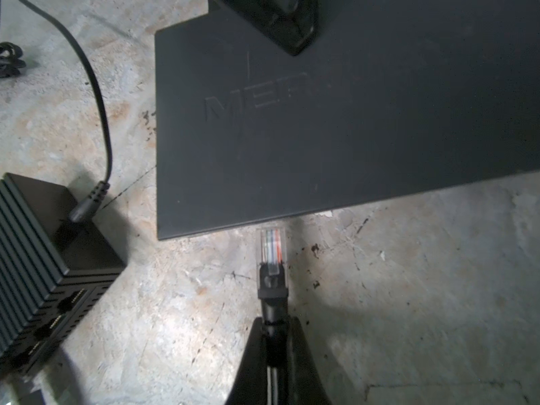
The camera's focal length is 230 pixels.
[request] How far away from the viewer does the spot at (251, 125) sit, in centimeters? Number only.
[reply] 10.0
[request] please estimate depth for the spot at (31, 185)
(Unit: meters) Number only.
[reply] 0.119
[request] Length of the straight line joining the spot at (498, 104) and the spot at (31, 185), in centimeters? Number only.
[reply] 20.9
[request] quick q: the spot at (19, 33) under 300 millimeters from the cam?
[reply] yep
